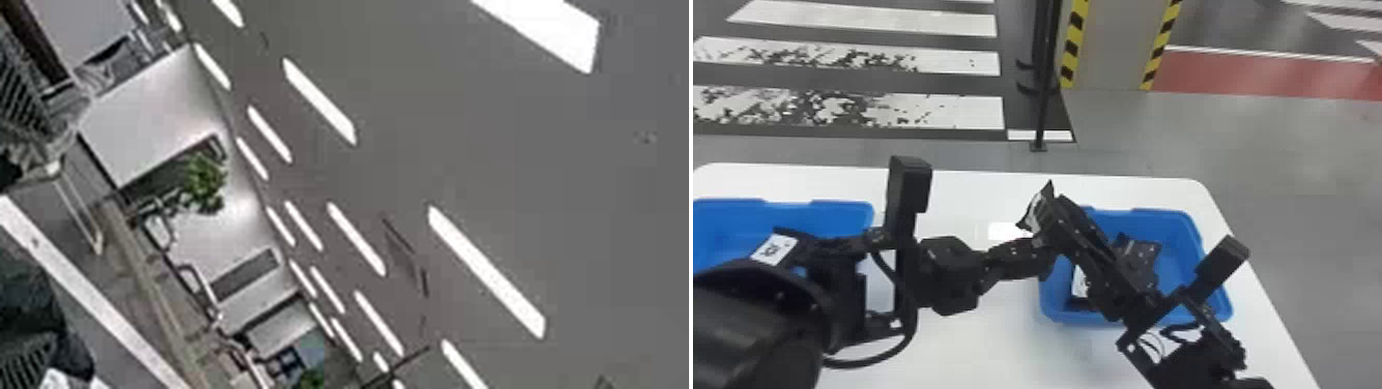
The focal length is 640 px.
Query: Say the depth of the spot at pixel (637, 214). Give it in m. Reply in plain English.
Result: Around 3.04 m.
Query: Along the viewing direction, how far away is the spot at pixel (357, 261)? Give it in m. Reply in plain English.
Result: Its depth is about 7.61 m.
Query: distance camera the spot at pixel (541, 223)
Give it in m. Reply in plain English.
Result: I'd say 3.83 m.
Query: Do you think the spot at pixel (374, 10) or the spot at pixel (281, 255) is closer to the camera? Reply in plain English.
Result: The spot at pixel (374, 10) is nearer.
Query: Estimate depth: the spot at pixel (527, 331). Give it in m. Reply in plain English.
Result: 4.91 m.
